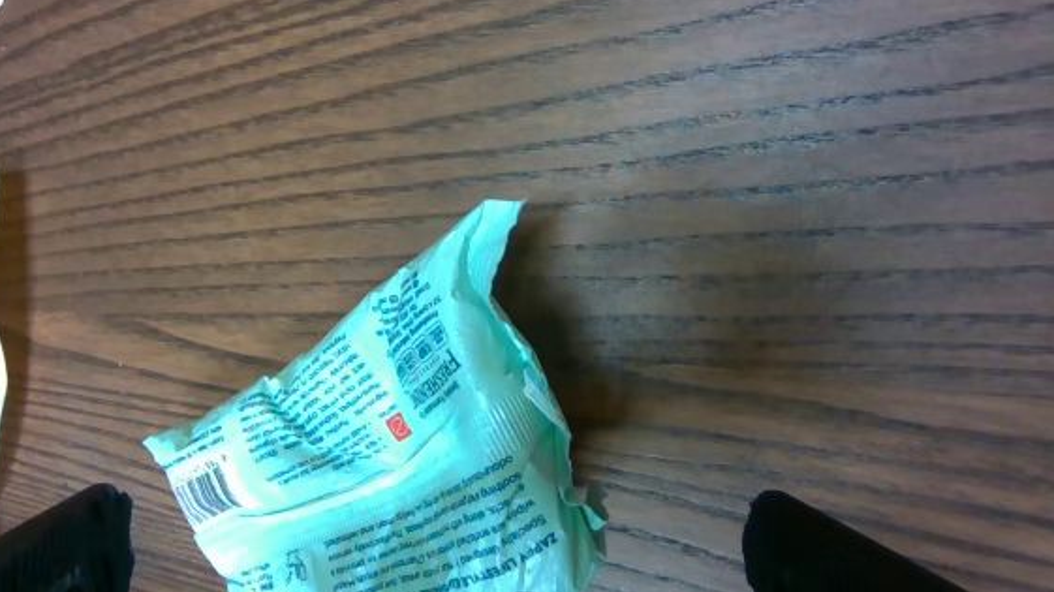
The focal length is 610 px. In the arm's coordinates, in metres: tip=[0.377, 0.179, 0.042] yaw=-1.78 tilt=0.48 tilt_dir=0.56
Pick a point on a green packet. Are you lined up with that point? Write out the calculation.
Green packet: pixel (389, 515)
Spot straight below the gripper: (478, 487)
Error right in the image: about -0.020 m
Error up in the image: about -0.011 m
Image right, in the arm's axes = (cos(yaw), sin(yaw)) = (cos(-1.78), sin(-1.78)) = (-0.208, -0.978)
Image up, in the arm's axes = (-sin(yaw), cos(yaw)) = (0.978, -0.208)
Move = error right * image right + error up * image up = -0.020 * (-0.208, -0.978) + (-0.011) * (0.978, -0.208) = (-0.007, 0.022) m
New position = tip + move = (0.377, 0.179) + (-0.007, 0.022) = (0.370, 0.201) m
Distance to move = sqrt((-0.007)^2 + 0.022^2) = 0.023 m
Lined up (within 0.02 m)? 0.023 >= 0.02, so no
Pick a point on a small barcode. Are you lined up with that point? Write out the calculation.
Small barcode: pixel (205, 497)
Spot straight below the gripper: (478, 487)
Error right in the image: about -0.069 m
Error up in the image: about -0.017 m
Image right, in the arm's axes = (cos(yaw), sin(yaw)) = (cos(-1.78), sin(-1.78)) = (-0.208, -0.978)
Image up, in the arm's axes = (-sin(yaw), cos(yaw)) = (0.978, -0.208)
Move = error right * image right + error up * image up = -0.069 * (-0.208, -0.978) + (-0.017) * (0.978, -0.208) = (-0.002, 0.071) m
New position = tip + move = (0.377, 0.179) + (-0.002, 0.071) = (0.375, 0.250) m
Distance to move = sqrt((-0.002)^2 + 0.071^2) = 0.071 m
Lined up (within 0.02 m)? 0.071 >= 0.02, so no
